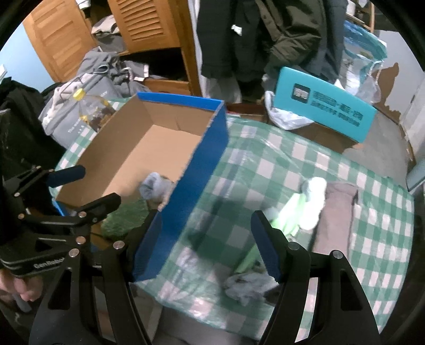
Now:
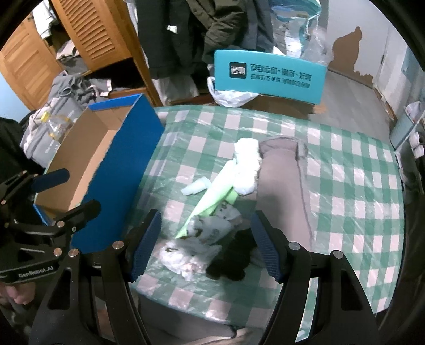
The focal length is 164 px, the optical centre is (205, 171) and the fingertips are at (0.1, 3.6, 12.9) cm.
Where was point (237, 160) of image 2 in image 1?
[308, 198]
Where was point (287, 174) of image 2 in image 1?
[343, 217]
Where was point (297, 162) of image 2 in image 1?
[352, 207]
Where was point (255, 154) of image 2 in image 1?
[323, 194]
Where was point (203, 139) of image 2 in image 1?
[271, 165]
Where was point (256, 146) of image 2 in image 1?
[324, 186]
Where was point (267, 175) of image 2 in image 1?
[329, 215]
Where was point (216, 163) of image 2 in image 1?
[282, 192]
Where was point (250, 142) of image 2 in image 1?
[321, 182]
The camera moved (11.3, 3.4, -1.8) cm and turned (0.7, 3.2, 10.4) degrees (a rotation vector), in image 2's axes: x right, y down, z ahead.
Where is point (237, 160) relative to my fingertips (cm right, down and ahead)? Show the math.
In image 1: (308, 198)
Lens distortion: too large to triangulate
Depth ~ 26.1 cm
Right of the camera = (x - centre x) * depth / focal length = (237 - 205) * 26.1 / 164 = 5.1 cm
Down from the camera = (y - centre y) * depth / focal length = (160 - 171) * 26.1 / 164 = -1.8 cm
Offset = (right, down, depth) - fingertips = (5.1, -1.8, 26.1) - (0.1, 3.6, 12.9) = (5.0, -5.4, 13.2) cm
Between the fingers? no
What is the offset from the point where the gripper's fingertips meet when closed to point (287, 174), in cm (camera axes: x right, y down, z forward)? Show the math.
In image 1: (343, 217)
Lens distortion: too large to triangulate
Depth ~ 22.9 cm
Right of the camera ~ 12.5 cm
Down from the camera ~ 0.4 cm
Offset = (right, down, depth) - fingertips = (12.5, 0.4, 22.9) - (0.1, 3.6, 12.9) = (12.4, -3.2, 10.0) cm
Between the fingers? no
